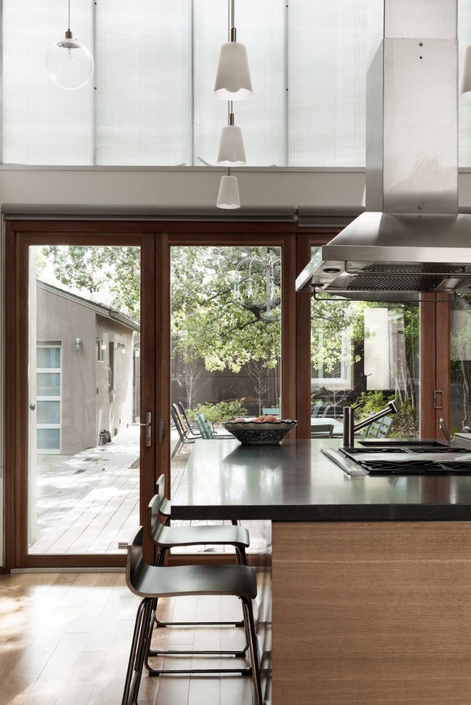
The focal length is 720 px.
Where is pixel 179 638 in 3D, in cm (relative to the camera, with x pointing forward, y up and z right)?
(351, -142, -28)

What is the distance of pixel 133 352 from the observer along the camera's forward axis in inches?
190

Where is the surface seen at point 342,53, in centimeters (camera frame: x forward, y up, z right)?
(488, 202, 72)

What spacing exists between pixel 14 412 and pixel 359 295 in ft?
8.07

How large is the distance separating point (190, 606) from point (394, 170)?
2.59 metres

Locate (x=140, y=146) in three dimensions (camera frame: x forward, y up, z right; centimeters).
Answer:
(480, 137, -63)

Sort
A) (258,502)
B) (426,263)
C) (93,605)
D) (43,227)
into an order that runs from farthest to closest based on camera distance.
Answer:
(43,227) → (93,605) → (426,263) → (258,502)

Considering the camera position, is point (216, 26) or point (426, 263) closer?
point (426, 263)

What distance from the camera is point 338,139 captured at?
4836 millimetres

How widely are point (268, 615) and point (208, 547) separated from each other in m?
2.49

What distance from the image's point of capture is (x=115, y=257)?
15.8 ft

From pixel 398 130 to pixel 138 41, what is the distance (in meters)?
2.69

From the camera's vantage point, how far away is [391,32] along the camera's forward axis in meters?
2.81

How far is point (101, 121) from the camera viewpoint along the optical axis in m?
4.81

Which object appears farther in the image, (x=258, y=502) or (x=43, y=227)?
(x=43, y=227)

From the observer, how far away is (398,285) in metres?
3.34

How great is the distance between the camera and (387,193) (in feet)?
9.22

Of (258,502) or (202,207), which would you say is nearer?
(258,502)

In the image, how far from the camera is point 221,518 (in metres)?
1.97

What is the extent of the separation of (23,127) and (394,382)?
3.00 m

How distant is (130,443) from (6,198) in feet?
5.89

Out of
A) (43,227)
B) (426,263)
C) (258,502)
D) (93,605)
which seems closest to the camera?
(258,502)

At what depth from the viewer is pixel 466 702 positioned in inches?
81.2
